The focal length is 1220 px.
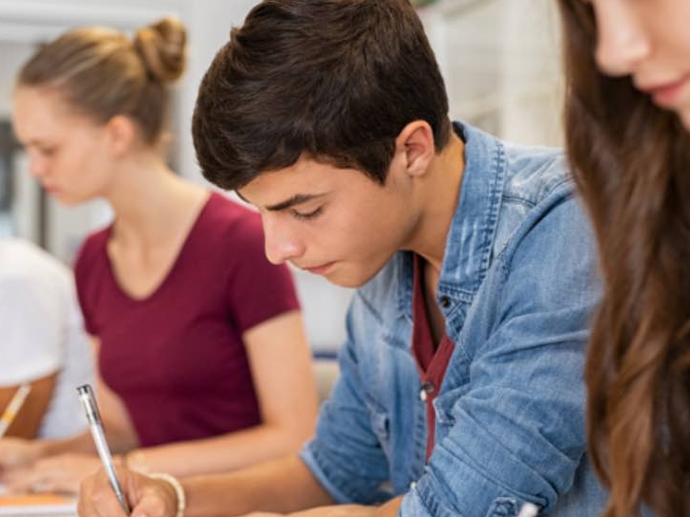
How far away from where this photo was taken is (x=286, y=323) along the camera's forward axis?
197 cm

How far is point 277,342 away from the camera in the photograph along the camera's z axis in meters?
1.96

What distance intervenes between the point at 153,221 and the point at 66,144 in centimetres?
22

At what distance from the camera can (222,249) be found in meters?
2.03

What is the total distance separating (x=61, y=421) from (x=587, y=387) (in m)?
1.82

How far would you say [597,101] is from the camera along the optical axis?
905mm

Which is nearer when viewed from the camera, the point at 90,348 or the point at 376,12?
the point at 376,12

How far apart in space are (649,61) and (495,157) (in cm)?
54

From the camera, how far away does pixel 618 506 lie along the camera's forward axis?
2.91 ft

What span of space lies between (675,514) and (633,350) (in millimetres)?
132

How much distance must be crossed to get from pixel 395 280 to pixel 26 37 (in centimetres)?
446

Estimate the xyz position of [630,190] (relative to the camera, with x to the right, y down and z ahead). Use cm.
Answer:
(20, -5, 89)

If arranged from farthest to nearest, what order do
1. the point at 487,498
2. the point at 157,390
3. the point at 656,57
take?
the point at 157,390, the point at 487,498, the point at 656,57

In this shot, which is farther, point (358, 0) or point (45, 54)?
point (45, 54)

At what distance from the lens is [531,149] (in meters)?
1.34

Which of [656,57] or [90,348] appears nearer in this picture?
[656,57]

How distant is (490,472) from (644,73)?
0.46m

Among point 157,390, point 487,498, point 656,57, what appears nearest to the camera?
point 656,57

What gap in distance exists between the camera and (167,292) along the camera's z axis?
80.8 inches

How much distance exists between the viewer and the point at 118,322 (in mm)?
2115

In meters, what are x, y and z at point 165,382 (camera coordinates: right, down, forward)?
(-0.31, 0.21, 2.07)

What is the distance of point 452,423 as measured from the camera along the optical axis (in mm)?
1264

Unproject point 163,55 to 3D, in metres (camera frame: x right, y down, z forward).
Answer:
(-0.33, -0.37, 2.24)
